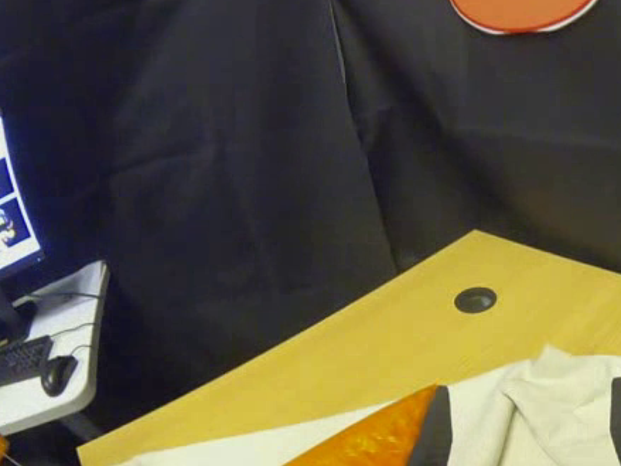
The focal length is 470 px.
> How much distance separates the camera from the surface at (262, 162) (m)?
The depth is 0.845 m.
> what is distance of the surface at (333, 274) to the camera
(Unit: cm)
It's roughly 94.6 cm from the lens.
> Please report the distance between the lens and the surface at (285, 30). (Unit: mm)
752 mm.
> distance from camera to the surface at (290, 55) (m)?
The camera is 0.772 m from the surface at (290, 55).
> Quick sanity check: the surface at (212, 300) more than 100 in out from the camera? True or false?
false
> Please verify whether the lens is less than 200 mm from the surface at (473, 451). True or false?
false
